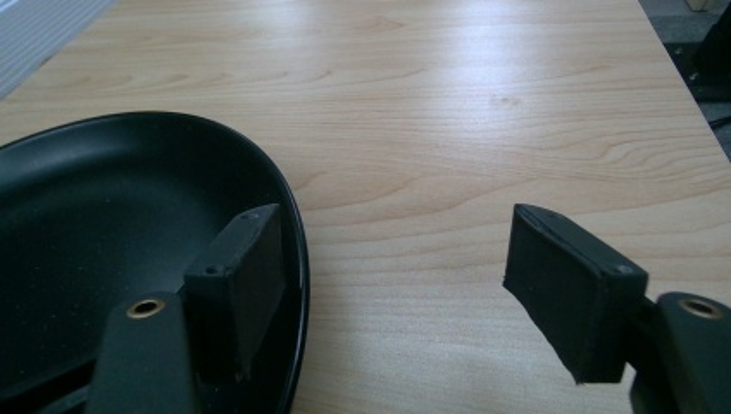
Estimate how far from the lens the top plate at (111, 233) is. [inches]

Roughly 7.0 inches.

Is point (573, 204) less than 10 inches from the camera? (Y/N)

Y

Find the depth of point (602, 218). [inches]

The camera is 6.6 inches from point (602, 218).

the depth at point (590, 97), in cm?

Somewhere near 21.6 centimeters.

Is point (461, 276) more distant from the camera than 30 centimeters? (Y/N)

N

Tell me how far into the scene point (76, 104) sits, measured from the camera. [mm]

Looks like 287 millimeters.

